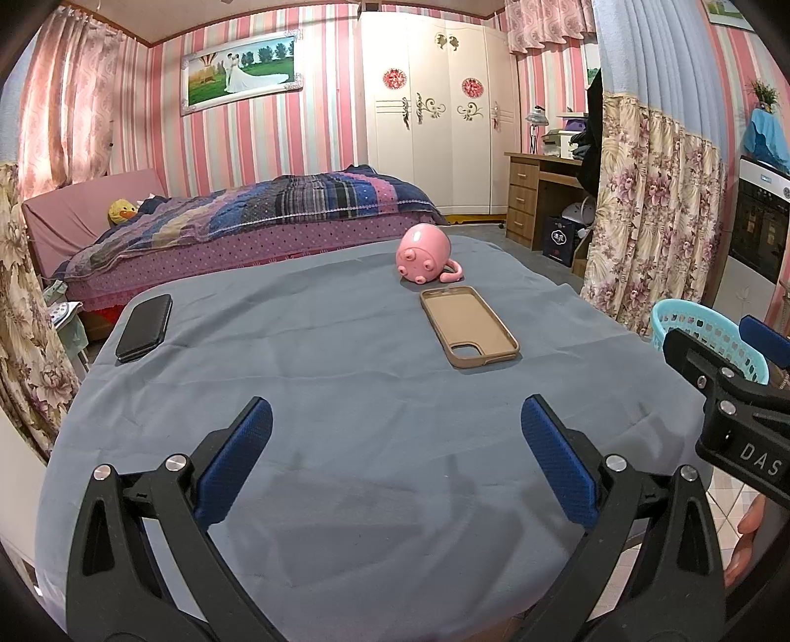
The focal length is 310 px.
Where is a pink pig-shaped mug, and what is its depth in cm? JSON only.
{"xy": [423, 250], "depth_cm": 42.0}
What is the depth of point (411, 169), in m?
2.51
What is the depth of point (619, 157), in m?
0.66
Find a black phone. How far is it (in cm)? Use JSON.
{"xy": [146, 326], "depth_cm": 33.1}
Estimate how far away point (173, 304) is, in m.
0.41
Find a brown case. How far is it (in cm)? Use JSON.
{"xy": [459, 315], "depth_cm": 35.7}
